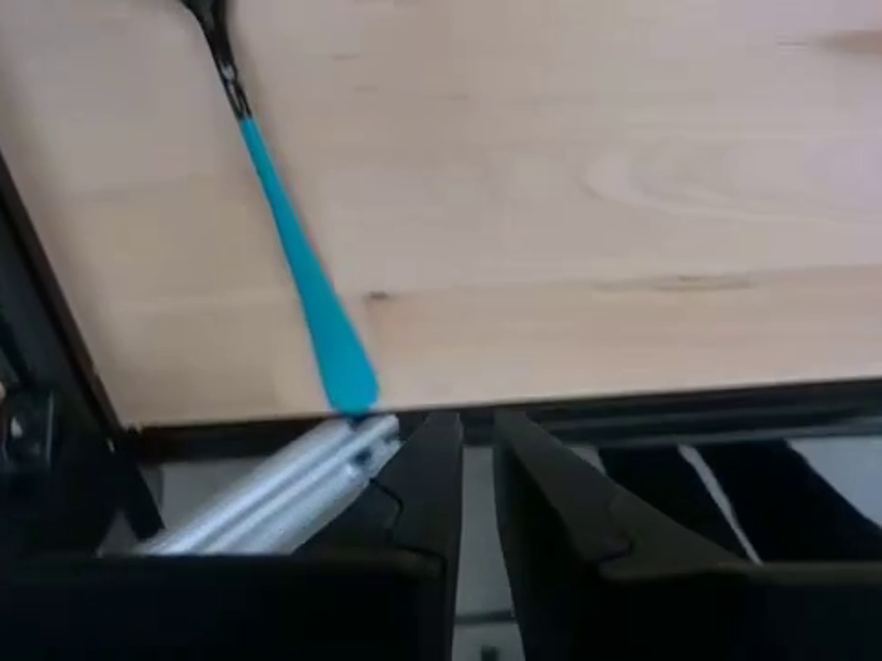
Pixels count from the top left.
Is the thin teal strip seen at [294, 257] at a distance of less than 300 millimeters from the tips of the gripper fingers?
yes
